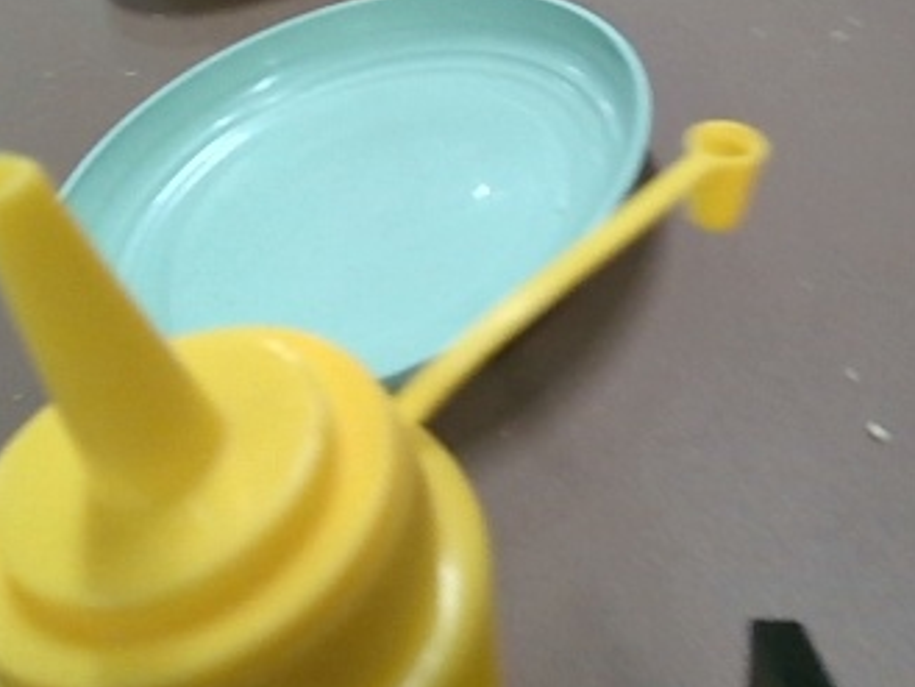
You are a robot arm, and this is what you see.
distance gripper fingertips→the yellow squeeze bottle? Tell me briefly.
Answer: approx 92 mm
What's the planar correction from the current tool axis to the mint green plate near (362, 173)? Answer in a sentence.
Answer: It's 44 mm left and 63 mm up.
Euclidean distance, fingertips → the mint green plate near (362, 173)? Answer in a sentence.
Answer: Distance is 222 mm.
